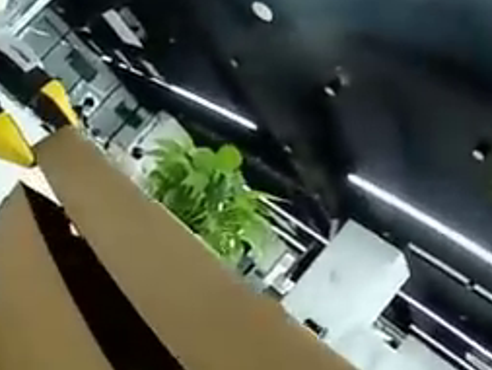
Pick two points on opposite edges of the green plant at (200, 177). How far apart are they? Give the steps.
True size: about 33.6 cm
Endpoints: (161, 143), (265, 235)
Size in the image = sqrt((265 - 161)^2 + (235 - 143)^2) = 139 px
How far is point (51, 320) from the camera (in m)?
0.179
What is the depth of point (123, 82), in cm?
527.0
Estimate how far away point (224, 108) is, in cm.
531.8
